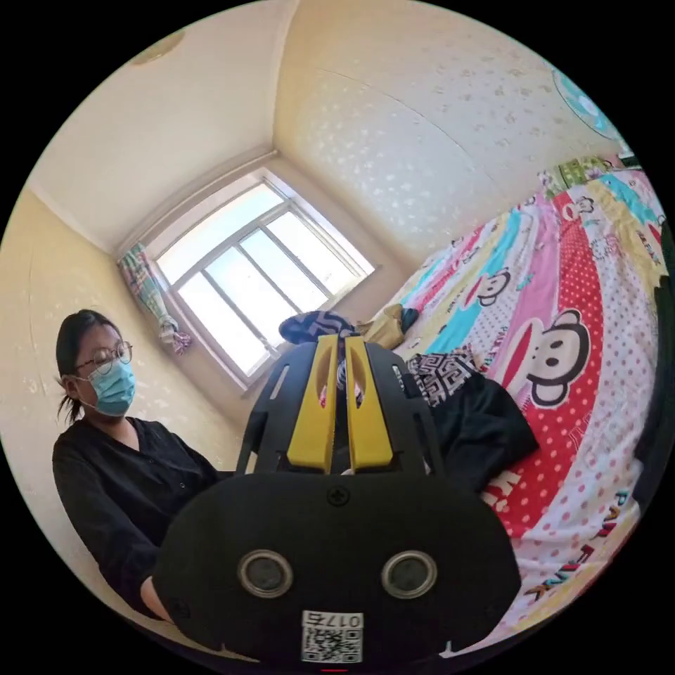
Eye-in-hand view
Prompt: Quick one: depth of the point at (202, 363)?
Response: 1553 mm

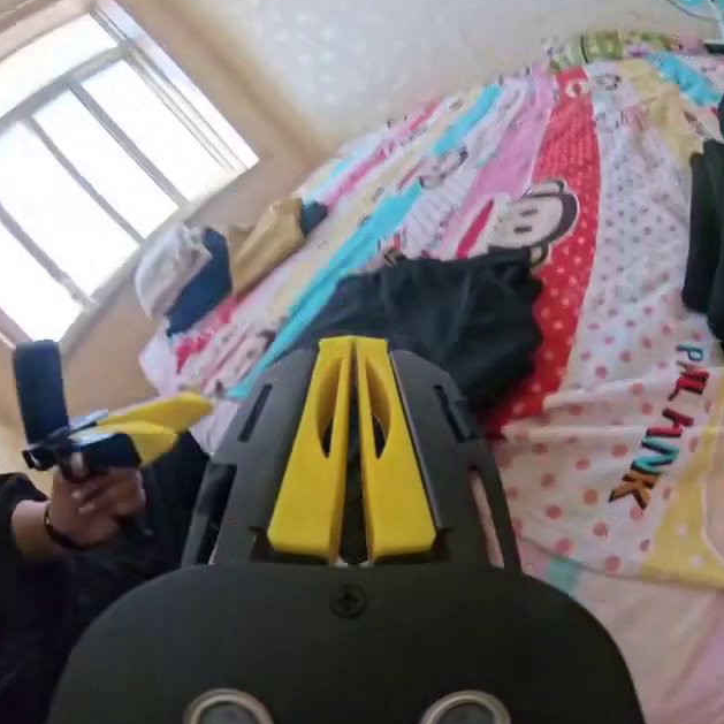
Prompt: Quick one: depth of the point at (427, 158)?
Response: 686 mm

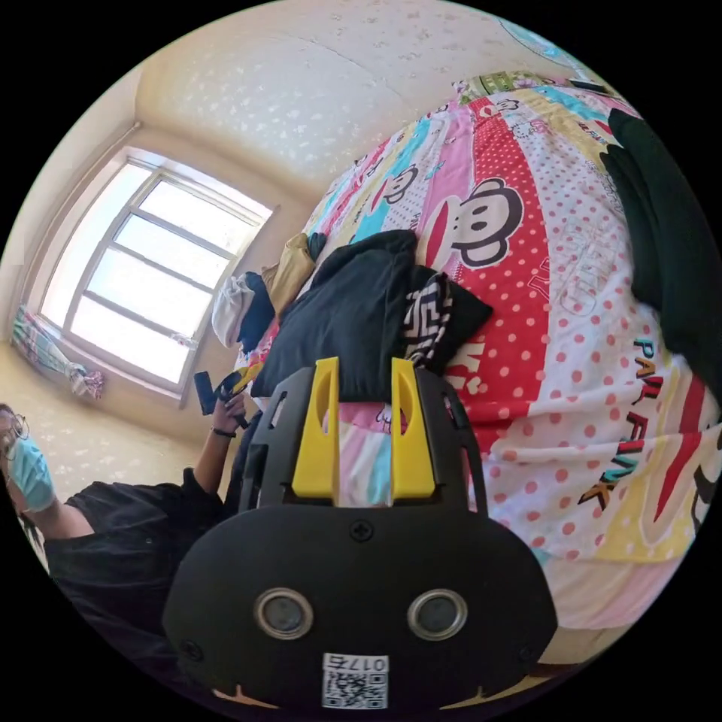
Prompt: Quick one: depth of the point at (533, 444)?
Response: 98 mm

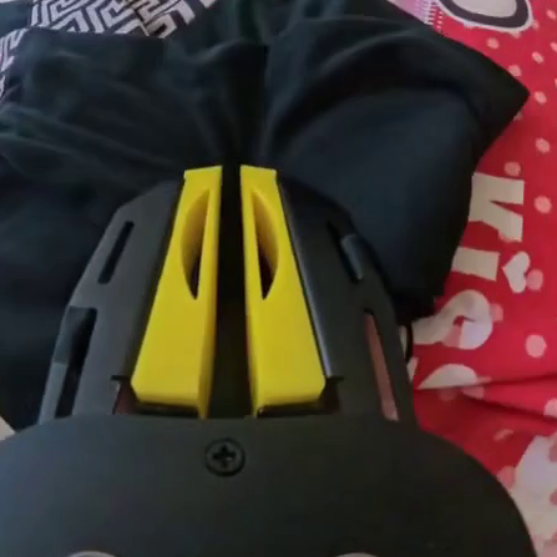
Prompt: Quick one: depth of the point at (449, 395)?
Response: 110 mm

